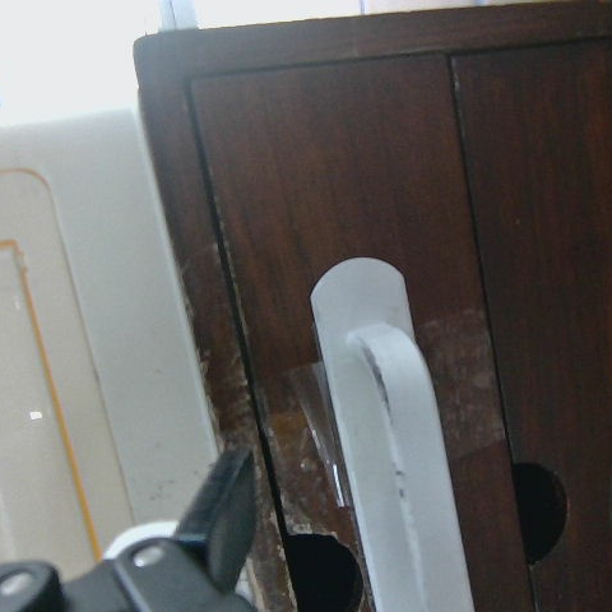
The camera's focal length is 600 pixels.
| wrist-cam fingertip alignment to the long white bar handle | left: 1.3cm, then up: 1.5cm |
